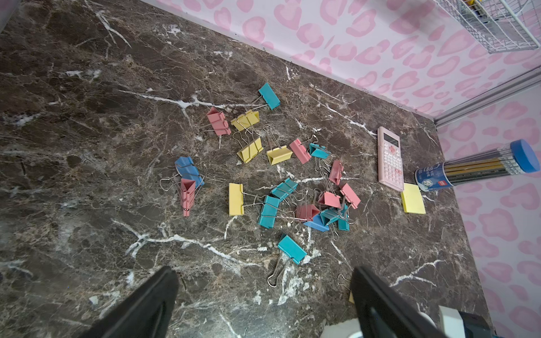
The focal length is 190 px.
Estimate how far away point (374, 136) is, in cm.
54.8
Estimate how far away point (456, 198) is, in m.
0.686
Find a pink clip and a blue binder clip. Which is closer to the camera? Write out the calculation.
Pink clip: at (346, 190), depth ≈ 42.4 cm
Blue binder clip: at (288, 245), depth ≈ 34.1 cm
Comparison: 34.1 < 42.4
Closer: blue binder clip
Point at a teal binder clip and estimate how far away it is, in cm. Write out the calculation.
Location: (271, 99)
Edges: (262, 86), (276, 106)
Size in the image = √((276 - 262)² + (106 - 86)²) = 24 px
Actual size ≈ 5.3 cm
Depth = focal length × actual size / size in the image = 190 × 5.3 / 24 = 42.0 cm
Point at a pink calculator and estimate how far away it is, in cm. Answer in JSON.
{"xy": [389, 160], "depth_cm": 51.6}
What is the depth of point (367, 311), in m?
0.086
